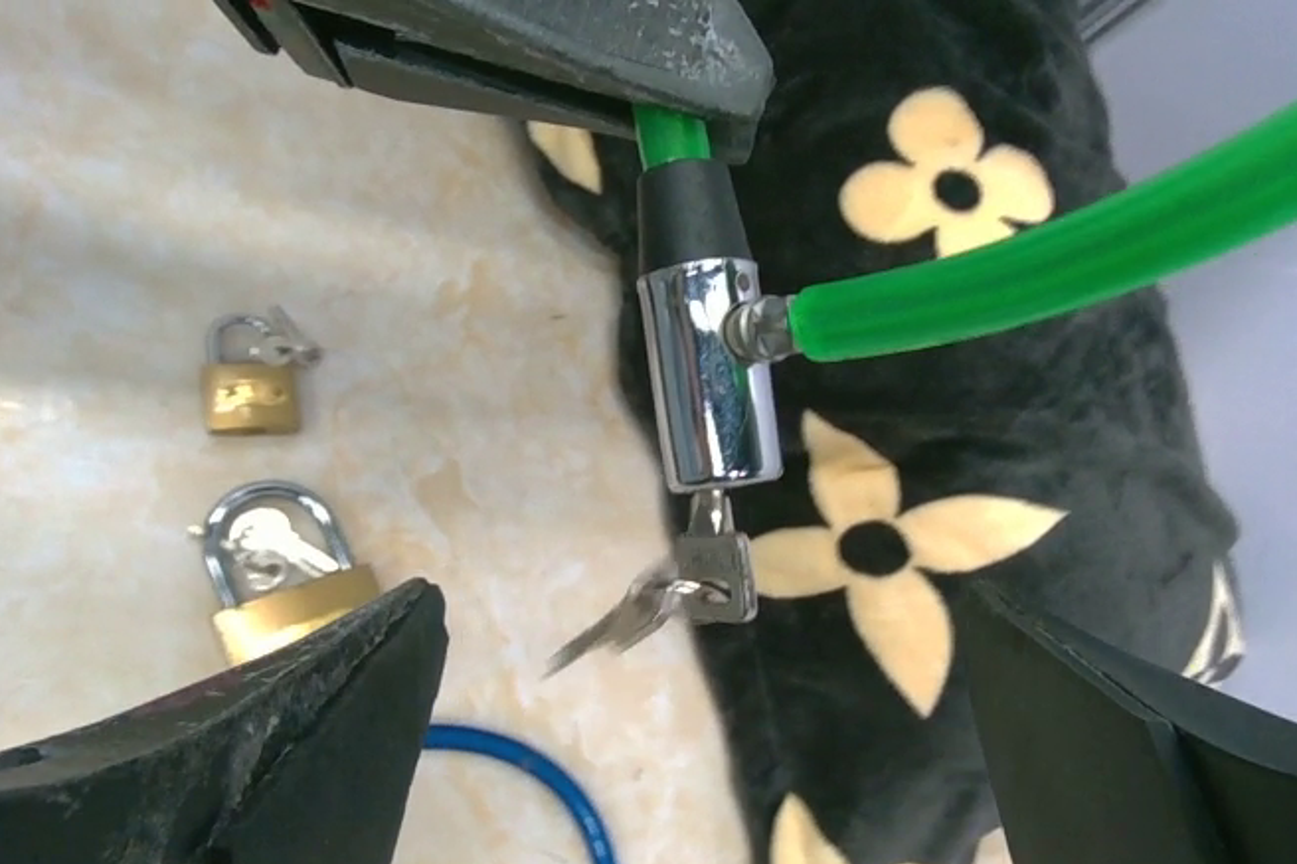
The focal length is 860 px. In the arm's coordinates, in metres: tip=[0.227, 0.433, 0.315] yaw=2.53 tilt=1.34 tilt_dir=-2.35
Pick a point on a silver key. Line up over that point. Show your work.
Silver key: pixel (714, 564)
Where the gripper would land: (709, 598)
Error right in the picture: about 0.000 m
Error up in the picture: about 0.006 m
Picture right, in the arm's axes = (cos(yaw), sin(yaw)) = (cos(2.53), sin(2.53)) = (-0.819, 0.574)
Picture up, in the arm's axes = (-sin(yaw), cos(yaw)) = (-0.574, -0.819)
Move = error right * picture right + error up * picture up = 0.000 * (-0.819, 0.574) + 0.006 * (-0.574, -0.819) = (-0.003, -0.005) m
New position = tip + move = (0.227, 0.433) + (-0.003, -0.005) = (0.224, 0.428) m
Distance to move = sqrt((-0.003)^2 + (-0.005)^2) = 0.006 m
Already lined up (within 0.02 m)? 0.006 < 0.02, so yes
